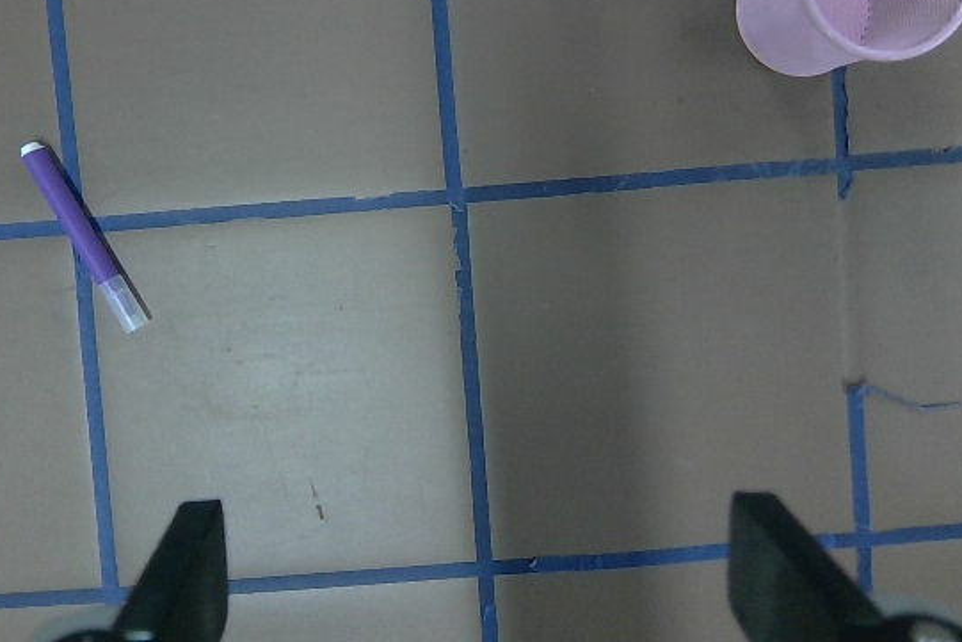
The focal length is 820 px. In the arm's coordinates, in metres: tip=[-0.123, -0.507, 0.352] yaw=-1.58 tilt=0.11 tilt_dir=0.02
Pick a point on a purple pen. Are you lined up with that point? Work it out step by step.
Purple pen: pixel (80, 235)
Where the gripper would land: (435, 308)
Gap right in the picture ~ -0.222 m
Gap up in the picture ~ 0.051 m
Picture right, in the arm's axes = (cos(yaw), sin(yaw)) = (cos(-1.58), sin(-1.58)) = (-0.009, -1.000)
Picture up, in the arm's axes = (-sin(yaw), cos(yaw)) = (1.000, -0.009)
Move = gap right * picture right + gap up * picture up = -0.222 * (-0.009, -1.000) + 0.051 * (1.000, -0.009) = (0.053, 0.222) m
New position = tip + move = (-0.123, -0.507) + (0.053, 0.222) = (-0.070, -0.285) m
Length of the move = sqrt(0.053**2 + 0.222**2) = 0.228 m
Lined up (within 0.02 m)? 0.228 >= 0.02, so no
